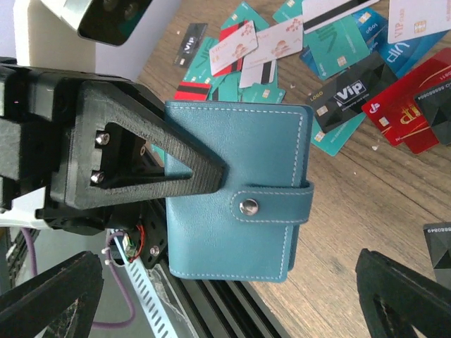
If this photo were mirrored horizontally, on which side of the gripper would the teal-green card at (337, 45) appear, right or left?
Left

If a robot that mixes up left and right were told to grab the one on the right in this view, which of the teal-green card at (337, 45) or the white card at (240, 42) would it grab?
The white card

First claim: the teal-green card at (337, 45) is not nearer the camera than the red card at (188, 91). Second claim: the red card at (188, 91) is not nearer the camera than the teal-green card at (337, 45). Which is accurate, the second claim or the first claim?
The second claim

